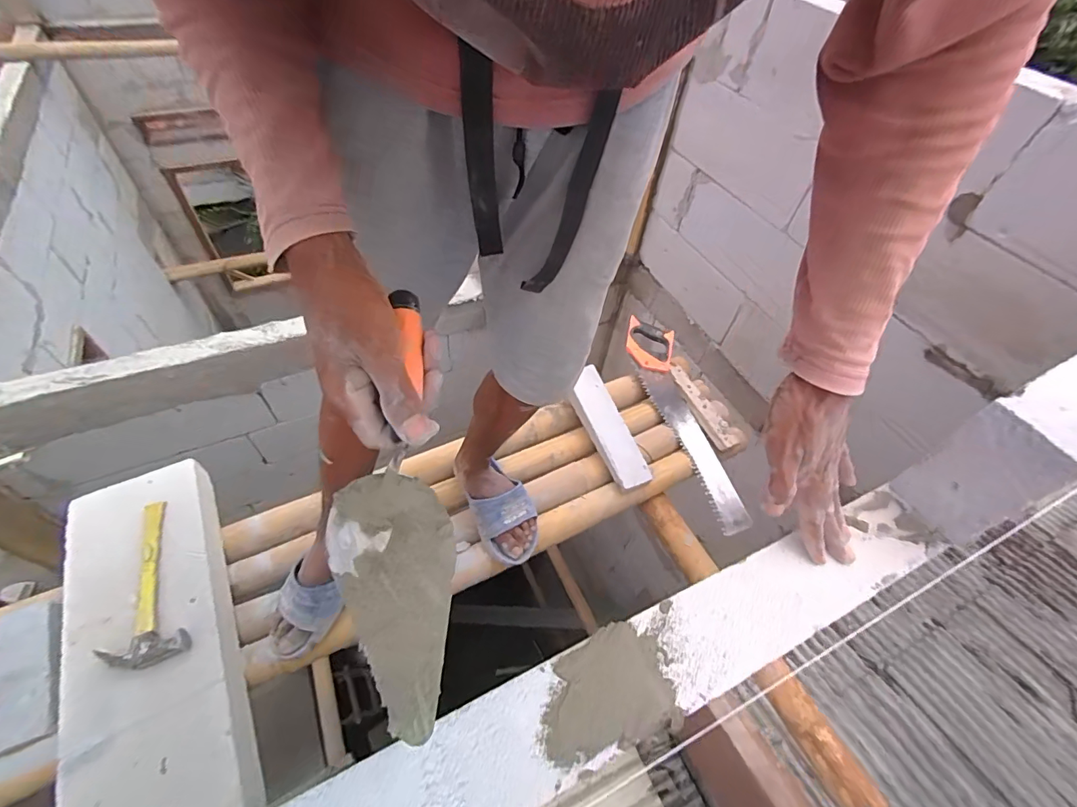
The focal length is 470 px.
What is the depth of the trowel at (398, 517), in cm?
32.7
